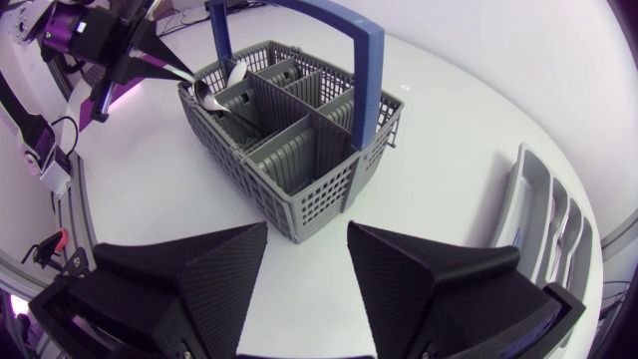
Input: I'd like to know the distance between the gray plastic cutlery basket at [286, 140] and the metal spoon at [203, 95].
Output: 4.0 inches
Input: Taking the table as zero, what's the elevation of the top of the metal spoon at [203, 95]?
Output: 5.3 inches
